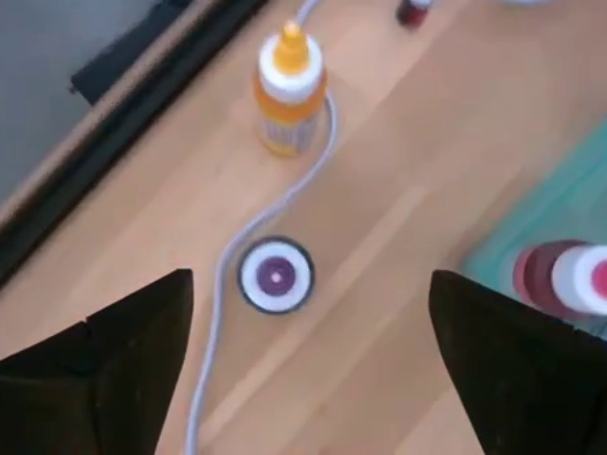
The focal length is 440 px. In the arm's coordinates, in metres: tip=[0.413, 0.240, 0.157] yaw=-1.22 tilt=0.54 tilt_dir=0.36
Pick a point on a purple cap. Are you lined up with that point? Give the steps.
Purple cap: pixel (276, 274)
Where the gripper would land: (296, 297)
Offset right in the picture ≈ -0.008 m
Offset up in the picture ≈ 0.008 m
Picture right, in the arm's axes = (cos(yaw), sin(yaw)) = (cos(-1.22), sin(-1.22)) = (0.344, -0.939)
Picture up, in the arm's axes = (-sin(yaw), cos(yaw)) = (0.939, 0.344)
Move = offset right × picture right + offset up × picture up = -0.008 × (0.344, -0.939) + 0.008 × (0.939, 0.344) = (0.005, 0.010) m
Goal = tip + move = (0.413, 0.240) + (0.005, 0.010) = (0.418, 0.250) m
Length of the move = √(0.005² + 0.010²) = 0.011 m
Lined up (within 0.02 m)? 0.011 < 0.02, so yes
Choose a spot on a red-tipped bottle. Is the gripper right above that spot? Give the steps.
Red-tipped bottle: pixel (583, 277)
Where the gripper would land: (296, 297)
Offset right in the picture ≈ 0.112 m
Offset up in the picture ≈ 0.007 m
Picture right, in the arm's axes = (cos(yaw), sin(yaw)) = (cos(-1.22), sin(-1.22)) = (0.344, -0.939)
Picture up, in the arm's axes = (-sin(yaw), cos(yaw)) = (0.939, 0.344)
Move = offset right × picture right + offset up × picture up = 0.112 × (0.344, -0.939) + 0.007 × (0.939, 0.344) = (0.045, -0.103) m
Goal = tip + move = (0.413, 0.240) + (0.045, -0.103) = (0.458, 0.137) m
Length of the move = √(0.045² + (-0.103)²) = 0.112 m
Lined up (within 0.02 m)? 0.112 ≥ 0.02, so no
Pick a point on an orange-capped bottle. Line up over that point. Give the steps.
Orange-capped bottle: pixel (289, 91)
Where the gripper would land: (296, 297)
Offset right in the picture ≈ -0.002 m
Offset up in the picture ≈ 0.085 m
Picture right, in the arm's axes = (cos(yaw), sin(yaw)) = (cos(-1.22), sin(-1.22)) = (0.344, -0.939)
Picture up, in the arm's axes = (-sin(yaw), cos(yaw)) = (0.939, 0.344)
Move = offset right × picture right + offset up × picture up = -0.002 × (0.344, -0.939) + 0.085 × (0.939, 0.344) = (0.079, 0.031) m
Goal = tip + move = (0.413, 0.240) + (0.079, 0.031) = (0.492, 0.271) m
Length of the move = √(0.079² + 0.031²) = 0.085 m
Lined up before moving (within 0.02 m)? 0.085 ≥ 0.02, so no
